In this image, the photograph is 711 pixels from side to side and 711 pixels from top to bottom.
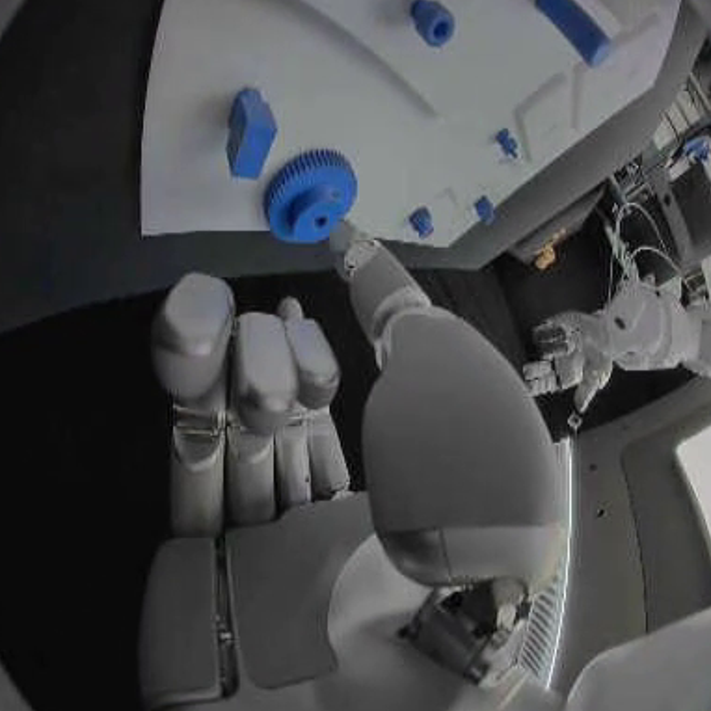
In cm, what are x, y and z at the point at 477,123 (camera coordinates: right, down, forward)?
(9.1, -13.7, 14.2)

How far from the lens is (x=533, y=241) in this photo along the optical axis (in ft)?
3.947

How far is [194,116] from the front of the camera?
7.1 centimetres

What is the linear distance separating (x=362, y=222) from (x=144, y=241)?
0.168 meters

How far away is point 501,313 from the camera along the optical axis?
6.563 feet

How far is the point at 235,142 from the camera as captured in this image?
0.251 feet

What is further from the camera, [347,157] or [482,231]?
[482,231]

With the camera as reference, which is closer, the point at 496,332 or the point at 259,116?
the point at 259,116

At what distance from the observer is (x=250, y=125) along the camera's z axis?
6.8 cm

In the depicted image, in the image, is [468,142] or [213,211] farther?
[468,142]

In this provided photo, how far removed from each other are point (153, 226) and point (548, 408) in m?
3.278

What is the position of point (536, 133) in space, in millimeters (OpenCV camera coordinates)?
(168, -164, 160)

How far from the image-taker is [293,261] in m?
0.222

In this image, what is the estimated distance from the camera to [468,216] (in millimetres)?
297

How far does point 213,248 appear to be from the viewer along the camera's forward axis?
0.150 meters

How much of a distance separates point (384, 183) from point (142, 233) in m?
0.164

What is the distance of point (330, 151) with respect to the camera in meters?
0.123

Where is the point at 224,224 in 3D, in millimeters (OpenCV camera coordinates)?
(-81, -65, 134)

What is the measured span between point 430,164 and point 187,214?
17.5 cm

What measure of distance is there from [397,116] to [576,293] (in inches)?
113.02

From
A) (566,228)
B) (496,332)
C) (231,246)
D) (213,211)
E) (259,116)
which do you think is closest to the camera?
(259,116)

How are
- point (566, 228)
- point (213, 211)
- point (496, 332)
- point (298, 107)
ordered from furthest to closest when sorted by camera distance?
point (496, 332) → point (566, 228) → point (213, 211) → point (298, 107)

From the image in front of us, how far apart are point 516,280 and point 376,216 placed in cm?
281.5
